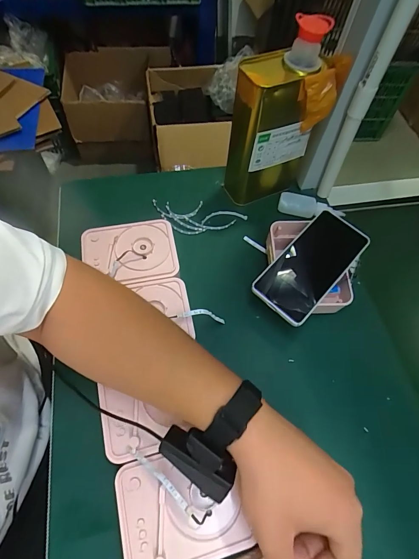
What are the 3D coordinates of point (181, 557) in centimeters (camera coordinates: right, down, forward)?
(-2.5, 25.0, 29.3)

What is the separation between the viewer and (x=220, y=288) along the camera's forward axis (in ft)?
1.701

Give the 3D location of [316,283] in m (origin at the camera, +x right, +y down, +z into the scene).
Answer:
(0.155, 0.005, 0.470)

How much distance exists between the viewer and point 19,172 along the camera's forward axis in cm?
94.3

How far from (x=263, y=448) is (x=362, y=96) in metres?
0.403

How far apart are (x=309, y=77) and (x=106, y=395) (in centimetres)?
43.2

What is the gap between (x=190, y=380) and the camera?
29.7 centimetres

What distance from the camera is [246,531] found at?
303mm

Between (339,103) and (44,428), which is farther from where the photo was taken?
(44,428)

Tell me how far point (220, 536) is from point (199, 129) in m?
1.163

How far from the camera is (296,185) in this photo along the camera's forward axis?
1.878 ft

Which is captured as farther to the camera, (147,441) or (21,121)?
(21,121)

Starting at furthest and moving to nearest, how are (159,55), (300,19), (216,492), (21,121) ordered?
1. (159,55)
2. (21,121)
3. (300,19)
4. (216,492)

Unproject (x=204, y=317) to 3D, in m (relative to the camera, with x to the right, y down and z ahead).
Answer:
(-0.006, 0.047, 0.402)

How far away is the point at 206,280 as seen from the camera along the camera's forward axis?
1.703ft

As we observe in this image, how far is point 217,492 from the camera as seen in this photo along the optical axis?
0.279 meters

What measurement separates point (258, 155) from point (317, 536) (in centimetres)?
43.3

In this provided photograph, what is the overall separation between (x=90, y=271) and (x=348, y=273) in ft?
1.085

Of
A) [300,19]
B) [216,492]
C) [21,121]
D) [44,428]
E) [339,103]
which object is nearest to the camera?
[216,492]

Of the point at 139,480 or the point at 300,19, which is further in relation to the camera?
the point at 300,19

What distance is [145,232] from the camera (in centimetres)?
46.2

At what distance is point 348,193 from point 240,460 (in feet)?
1.932

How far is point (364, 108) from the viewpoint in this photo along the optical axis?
0.405m
